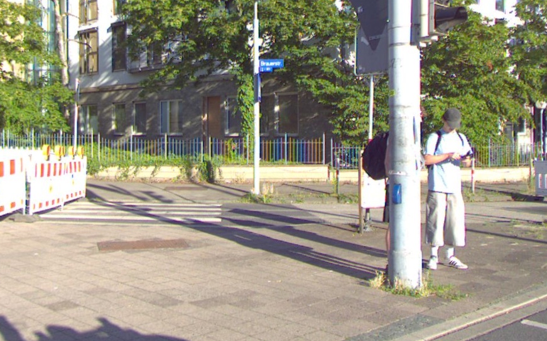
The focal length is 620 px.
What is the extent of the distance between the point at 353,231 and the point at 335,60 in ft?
33.1

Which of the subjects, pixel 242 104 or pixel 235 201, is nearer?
pixel 235 201

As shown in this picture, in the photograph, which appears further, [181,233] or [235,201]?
[235,201]

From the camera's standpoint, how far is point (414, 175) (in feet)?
20.9

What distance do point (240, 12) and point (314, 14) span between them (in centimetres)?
217

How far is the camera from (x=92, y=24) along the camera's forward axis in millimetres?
32230

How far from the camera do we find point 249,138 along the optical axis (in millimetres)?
20366

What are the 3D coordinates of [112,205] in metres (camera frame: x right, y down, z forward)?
(-3.60, 0.77, 13.69)

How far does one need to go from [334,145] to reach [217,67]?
499cm

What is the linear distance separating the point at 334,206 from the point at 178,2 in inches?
343

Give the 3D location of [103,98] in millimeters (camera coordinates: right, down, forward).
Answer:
(-8890, -3622, 31716)

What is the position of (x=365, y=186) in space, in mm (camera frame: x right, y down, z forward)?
(1386, 231, 9881)

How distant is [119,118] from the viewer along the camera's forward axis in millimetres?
31162

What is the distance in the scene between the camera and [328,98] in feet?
68.0

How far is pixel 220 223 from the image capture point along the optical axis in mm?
10848

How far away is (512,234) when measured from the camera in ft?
32.2

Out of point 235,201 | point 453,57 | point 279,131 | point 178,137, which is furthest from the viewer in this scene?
point 178,137

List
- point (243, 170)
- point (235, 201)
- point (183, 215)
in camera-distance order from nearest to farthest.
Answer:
point (183, 215) → point (235, 201) → point (243, 170)

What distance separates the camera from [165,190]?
55.4 ft

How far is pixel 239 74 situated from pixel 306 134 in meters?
4.26

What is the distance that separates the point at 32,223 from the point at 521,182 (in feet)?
51.8

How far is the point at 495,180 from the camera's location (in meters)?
21.1
